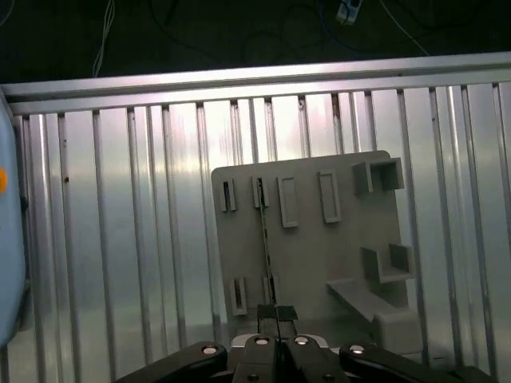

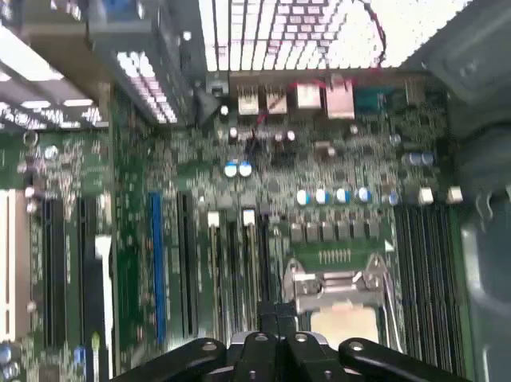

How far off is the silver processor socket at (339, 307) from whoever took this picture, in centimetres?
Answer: 20.1 cm
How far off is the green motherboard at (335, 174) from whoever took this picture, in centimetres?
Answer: 21.4 cm
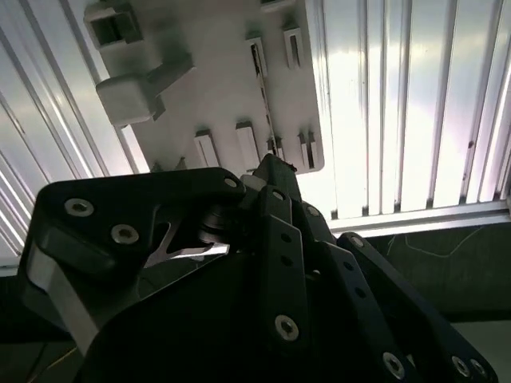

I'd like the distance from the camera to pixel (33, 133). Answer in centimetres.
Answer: 37.2 cm
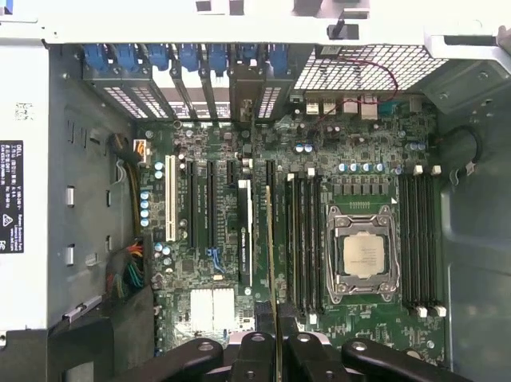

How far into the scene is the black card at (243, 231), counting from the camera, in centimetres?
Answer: 26.1 cm
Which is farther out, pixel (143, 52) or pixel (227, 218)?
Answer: pixel (227, 218)
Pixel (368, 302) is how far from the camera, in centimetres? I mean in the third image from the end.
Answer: 20.3 cm
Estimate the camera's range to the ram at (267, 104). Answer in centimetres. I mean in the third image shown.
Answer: 33.1 cm
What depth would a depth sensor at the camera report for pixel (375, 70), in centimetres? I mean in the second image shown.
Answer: 18.5 cm
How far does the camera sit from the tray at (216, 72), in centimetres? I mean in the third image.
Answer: 31.9 cm
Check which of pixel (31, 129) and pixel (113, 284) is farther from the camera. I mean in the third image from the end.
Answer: pixel (31, 129)
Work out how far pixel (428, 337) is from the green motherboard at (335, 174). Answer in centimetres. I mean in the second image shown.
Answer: 12.5 cm
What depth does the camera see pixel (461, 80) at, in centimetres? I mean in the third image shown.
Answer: 31.9 cm
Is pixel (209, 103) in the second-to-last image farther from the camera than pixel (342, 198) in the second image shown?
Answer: yes
